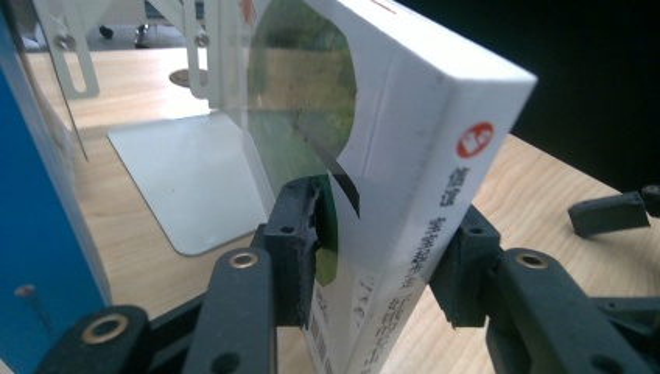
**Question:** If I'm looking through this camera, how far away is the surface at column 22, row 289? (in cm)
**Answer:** Depth: 9.0 centimetres.

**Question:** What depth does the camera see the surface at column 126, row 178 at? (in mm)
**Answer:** Depth: 201 millimetres.

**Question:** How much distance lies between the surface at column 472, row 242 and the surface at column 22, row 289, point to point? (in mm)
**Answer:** My estimate is 116 millimetres.

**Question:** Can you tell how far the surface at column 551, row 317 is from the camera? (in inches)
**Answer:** Roughly 2.1 inches.

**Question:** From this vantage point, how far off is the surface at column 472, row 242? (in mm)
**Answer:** Its depth is about 70 millimetres.

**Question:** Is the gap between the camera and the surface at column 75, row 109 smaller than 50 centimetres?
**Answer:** yes

